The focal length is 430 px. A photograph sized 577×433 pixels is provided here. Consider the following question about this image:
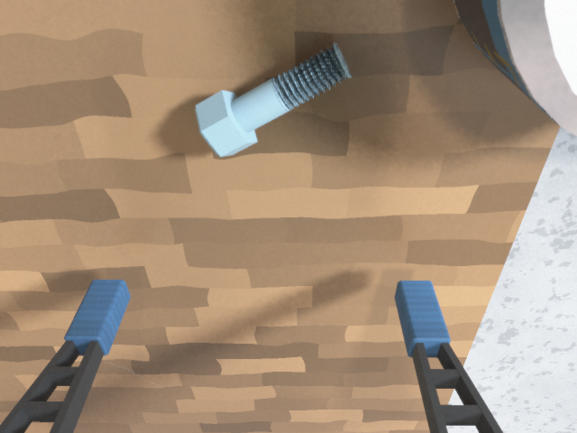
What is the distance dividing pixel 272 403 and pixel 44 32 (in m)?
0.159

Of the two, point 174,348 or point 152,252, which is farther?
point 174,348

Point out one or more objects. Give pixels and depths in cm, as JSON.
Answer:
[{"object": "bolt", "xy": [266, 102], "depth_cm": 9.1}]

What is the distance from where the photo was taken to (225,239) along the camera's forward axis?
0.128 m

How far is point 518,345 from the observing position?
0.526 feet

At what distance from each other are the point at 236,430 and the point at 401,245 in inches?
5.12

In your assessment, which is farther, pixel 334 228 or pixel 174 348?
pixel 174 348

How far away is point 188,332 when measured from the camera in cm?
15.5

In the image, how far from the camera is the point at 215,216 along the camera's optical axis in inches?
4.81

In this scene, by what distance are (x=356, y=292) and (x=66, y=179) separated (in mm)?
93

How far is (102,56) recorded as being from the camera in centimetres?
9.5

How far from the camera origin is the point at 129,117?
10.4 centimetres

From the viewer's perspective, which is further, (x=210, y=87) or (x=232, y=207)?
(x=232, y=207)

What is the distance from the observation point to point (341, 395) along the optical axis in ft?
0.596

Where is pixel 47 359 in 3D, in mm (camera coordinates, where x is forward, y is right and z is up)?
(166, -93, -55)

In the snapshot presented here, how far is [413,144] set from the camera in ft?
0.354

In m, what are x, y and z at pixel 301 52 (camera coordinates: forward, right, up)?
(0.094, 0.003, 0.036)

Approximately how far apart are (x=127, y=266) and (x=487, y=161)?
0.356 ft
